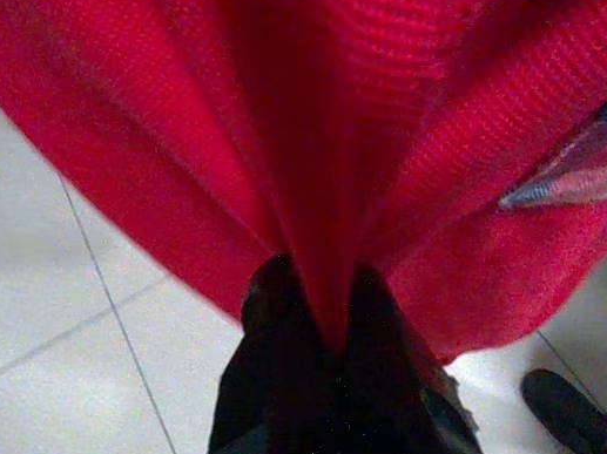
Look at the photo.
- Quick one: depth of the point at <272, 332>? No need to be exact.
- ~0.06 m.
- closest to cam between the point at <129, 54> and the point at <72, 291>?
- The point at <129, 54>.
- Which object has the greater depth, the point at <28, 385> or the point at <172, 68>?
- The point at <28, 385>.
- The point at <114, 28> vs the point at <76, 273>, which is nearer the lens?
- The point at <114, 28>.
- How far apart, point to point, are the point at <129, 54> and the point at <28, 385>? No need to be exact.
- ~0.84 m.
